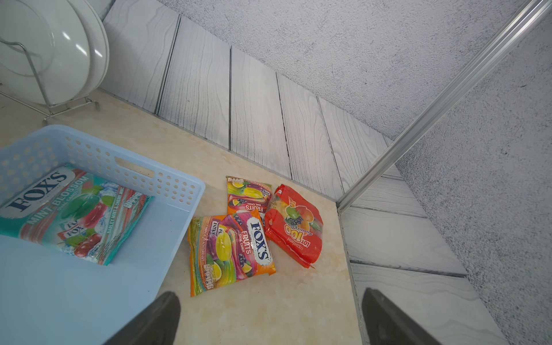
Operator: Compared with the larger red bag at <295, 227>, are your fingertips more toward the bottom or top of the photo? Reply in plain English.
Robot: The fingertips are closer to the bottom edge than the larger red bag at <295, 227>.
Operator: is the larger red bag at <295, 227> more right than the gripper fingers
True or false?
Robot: true
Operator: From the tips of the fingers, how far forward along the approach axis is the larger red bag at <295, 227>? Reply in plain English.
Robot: Depth-wise, along the approach, the larger red bag at <295, 227> lies in front of the fingers by 28.0 cm.
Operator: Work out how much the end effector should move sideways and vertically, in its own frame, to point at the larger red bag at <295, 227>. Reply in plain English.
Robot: To center the larger red bag at <295, 227> on the tool axis, the gripper moves 4.8 cm right and 18.4 cm down.
